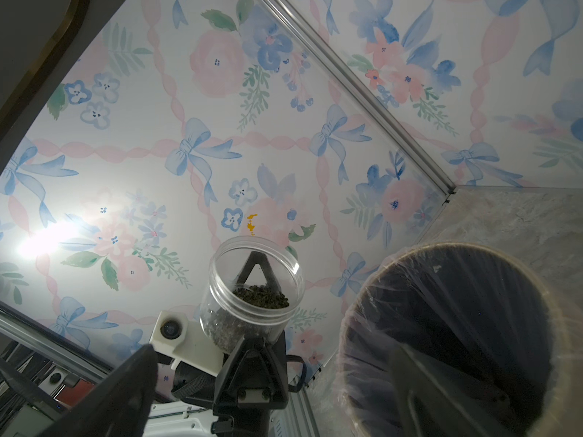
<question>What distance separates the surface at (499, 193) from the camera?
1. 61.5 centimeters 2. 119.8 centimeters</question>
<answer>1. 61.5 centimeters</answer>
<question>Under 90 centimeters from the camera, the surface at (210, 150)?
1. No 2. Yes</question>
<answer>2. Yes</answer>
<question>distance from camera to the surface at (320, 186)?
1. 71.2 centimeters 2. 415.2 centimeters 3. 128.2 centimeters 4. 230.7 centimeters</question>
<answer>1. 71.2 centimeters</answer>
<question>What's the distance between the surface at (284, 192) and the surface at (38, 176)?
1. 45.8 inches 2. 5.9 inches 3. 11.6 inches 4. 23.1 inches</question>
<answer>4. 23.1 inches</answer>
